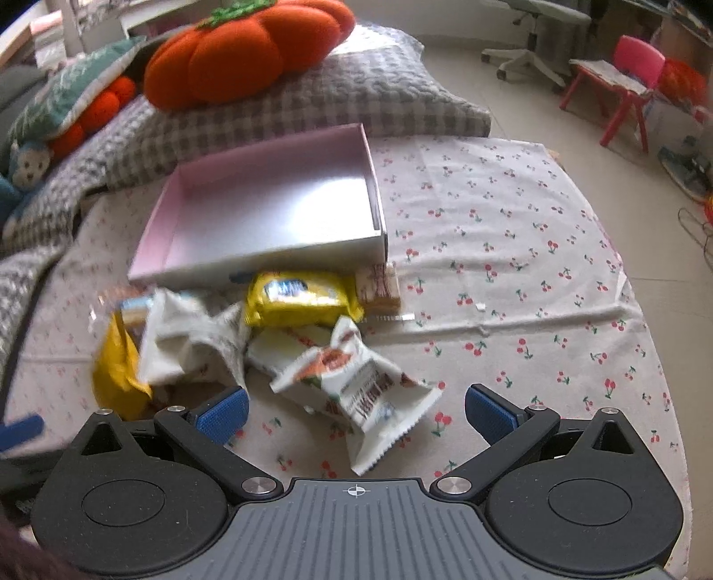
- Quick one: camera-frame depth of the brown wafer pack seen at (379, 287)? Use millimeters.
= 266
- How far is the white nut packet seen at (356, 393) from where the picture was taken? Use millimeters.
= 205
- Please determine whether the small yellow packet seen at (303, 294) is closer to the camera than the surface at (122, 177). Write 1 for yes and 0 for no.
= 1
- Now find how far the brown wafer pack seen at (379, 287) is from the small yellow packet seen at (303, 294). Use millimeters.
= 61
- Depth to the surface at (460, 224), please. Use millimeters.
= 324
